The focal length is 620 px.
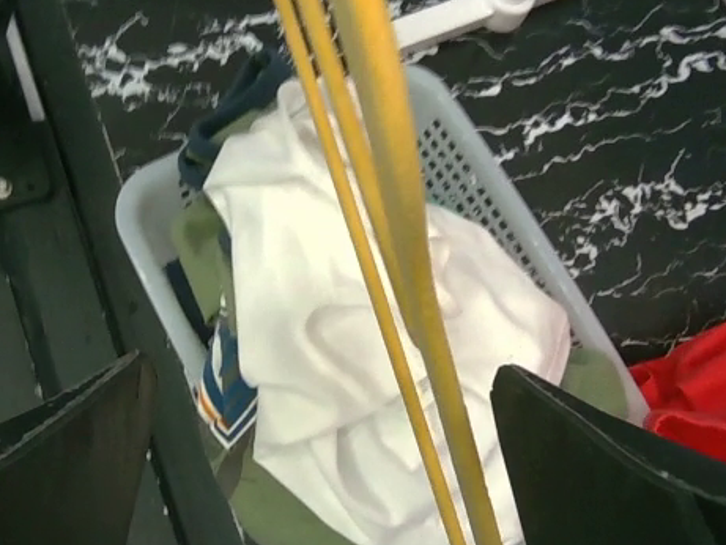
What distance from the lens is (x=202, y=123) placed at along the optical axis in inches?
15.45

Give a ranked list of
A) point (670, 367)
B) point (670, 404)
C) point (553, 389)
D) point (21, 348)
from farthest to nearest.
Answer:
point (670, 367) > point (670, 404) > point (21, 348) > point (553, 389)

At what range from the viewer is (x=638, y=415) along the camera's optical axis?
437 mm

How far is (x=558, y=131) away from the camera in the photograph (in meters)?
0.63

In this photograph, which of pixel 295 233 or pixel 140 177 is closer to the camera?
pixel 295 233

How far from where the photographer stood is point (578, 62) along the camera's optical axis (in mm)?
660

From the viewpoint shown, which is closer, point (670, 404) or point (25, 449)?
point (25, 449)

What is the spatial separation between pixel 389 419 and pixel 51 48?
444 millimetres

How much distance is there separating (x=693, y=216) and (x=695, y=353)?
18.4 cm

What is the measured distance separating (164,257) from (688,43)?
0.63 m

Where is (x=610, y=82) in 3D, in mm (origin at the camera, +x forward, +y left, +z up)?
(662, -257, 198)

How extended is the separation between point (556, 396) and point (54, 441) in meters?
0.09

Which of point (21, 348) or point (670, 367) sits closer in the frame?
point (21, 348)

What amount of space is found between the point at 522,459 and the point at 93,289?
1.388 ft

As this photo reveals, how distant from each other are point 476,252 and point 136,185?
22.3 cm

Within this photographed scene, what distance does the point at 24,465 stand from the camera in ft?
0.27

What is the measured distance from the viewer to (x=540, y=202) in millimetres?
598

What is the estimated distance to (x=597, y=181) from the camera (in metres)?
0.62

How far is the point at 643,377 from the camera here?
20.40 inches

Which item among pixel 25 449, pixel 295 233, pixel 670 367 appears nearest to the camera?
pixel 25 449

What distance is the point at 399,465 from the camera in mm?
316

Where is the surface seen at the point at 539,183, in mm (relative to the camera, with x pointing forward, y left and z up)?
(604, -168, 85)

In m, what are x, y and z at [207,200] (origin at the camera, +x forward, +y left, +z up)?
(0.400, 0.102, 0.047)
